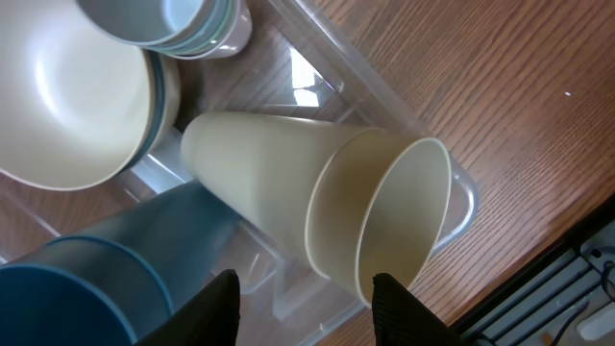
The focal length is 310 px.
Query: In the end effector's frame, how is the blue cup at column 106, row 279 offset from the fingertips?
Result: 3.6 inches to the left, 1.3 inches down, 1.4 inches forward
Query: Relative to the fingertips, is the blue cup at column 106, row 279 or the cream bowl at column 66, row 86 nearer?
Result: The blue cup
